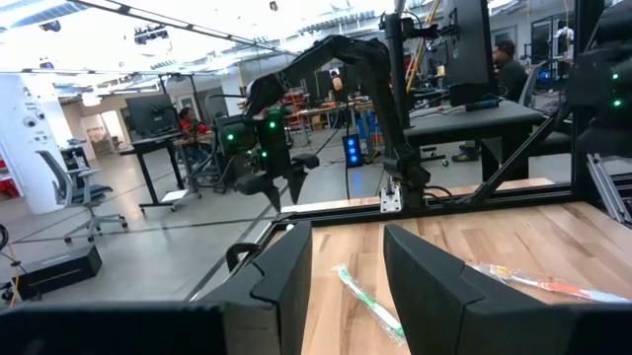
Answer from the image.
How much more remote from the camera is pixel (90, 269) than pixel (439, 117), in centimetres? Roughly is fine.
128 cm
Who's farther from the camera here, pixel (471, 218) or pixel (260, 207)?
pixel (260, 207)
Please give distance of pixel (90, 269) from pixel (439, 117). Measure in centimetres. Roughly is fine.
259 cm
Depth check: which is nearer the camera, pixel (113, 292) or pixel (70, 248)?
pixel (113, 292)
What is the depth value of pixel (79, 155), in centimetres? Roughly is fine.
357 cm
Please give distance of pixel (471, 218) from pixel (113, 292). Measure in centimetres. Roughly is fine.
228 cm
